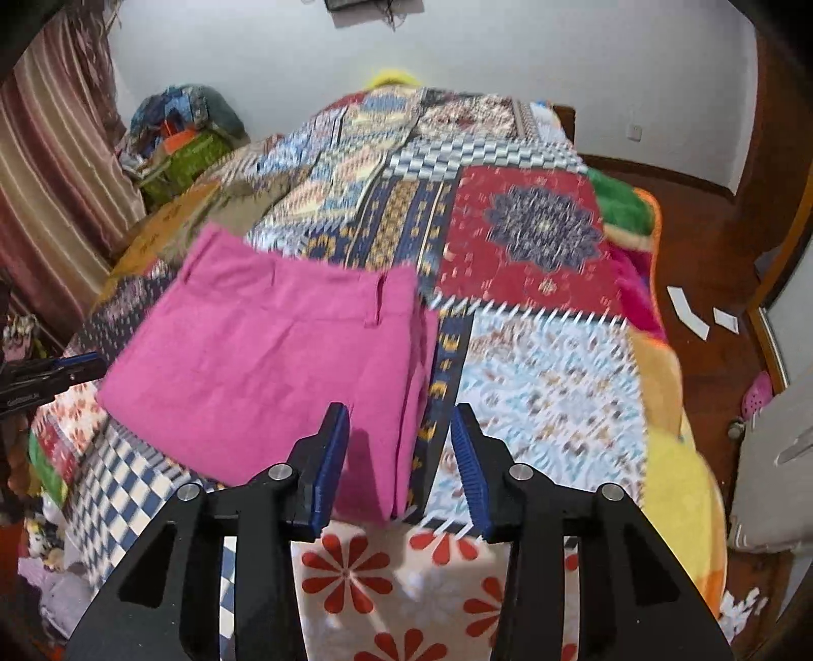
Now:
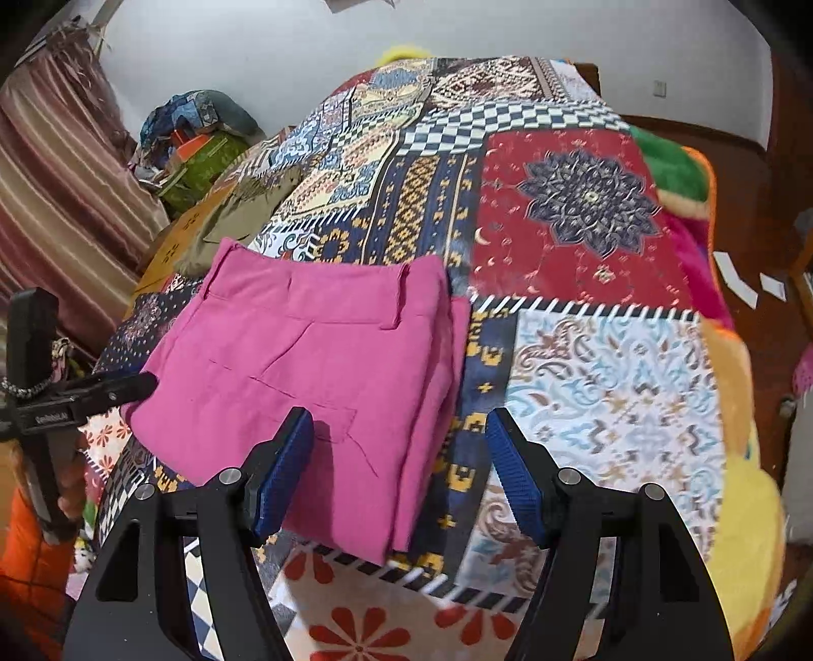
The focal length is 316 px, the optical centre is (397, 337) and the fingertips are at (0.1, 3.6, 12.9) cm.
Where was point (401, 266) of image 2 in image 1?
[382, 272]
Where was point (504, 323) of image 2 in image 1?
[462, 319]
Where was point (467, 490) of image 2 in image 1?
[431, 438]
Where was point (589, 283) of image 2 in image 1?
[534, 292]
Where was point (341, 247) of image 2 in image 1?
[328, 251]
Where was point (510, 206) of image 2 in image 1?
[475, 228]
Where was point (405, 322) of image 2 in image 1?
[387, 321]
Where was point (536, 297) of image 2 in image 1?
[489, 300]
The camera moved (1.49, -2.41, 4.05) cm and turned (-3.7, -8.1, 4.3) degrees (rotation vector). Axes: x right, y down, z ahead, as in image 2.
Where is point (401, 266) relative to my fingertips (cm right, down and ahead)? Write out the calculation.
Match in image 1: (382, 272)
Lens distortion: small
With the camera's turn undone = (382, 272) rotated by (3.7, 8.1, -4.3) degrees = (421, 250)
Parallax in x = 421 - 401 = 20 px
Pixels from centre = 421 - 397 = 24 px
Depth = (focal length * move right - pixels from centre * move ahead) / parallax = (316 * 1.49 - 24 * 4.05) / 20 = (470.84 - 97.2) / 20 = 373.64 / 20 = 18.7 cm
Right of the camera = (x - centre x) * depth / focal length = (401 - 397) * 18.7 / 316 = 0.2 cm
Down from the camera = (y - centre y) * depth / focal length = (266 - 337) * 18.7 / 316 = -4.2 cm
Offset = (right, down, depth) - fingertips = (0.2, -4.2, 18.7) - (0.1, 3.6, 12.9) = (0.1, -7.8, 5.8) cm
Would closing now pinch that exact spot? no
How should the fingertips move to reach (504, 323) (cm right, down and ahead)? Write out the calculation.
Match in image 1: (462, 319)
Lens distortion: small
With the camera's turn undone = (462, 319) rotated by (3.7, 8.1, -4.3) degrees = (508, 290)
Parallax in y = 290 - 323 = -33 px
Pixels from centre = 290 - 337 = -47 px
Depth = (focal length * move down - pixels from centre * move ahead) / parallax = (316 * (-2.41) - (-47) * 4.05) / (-33) = (-761.56 - (-190.35)) / (-33) = -571.21 / (-33) = 17.3 cm
Right of the camera: about 6.1 cm
Down from the camera: about -0.8 cm
Offset = (right, down, depth) - fingertips = (6.1, -0.8, 17.3) - (0.1, 3.6, 12.9) = (6.0, -4.4, 4.4) cm
Would closing now pinch that exact spot? no
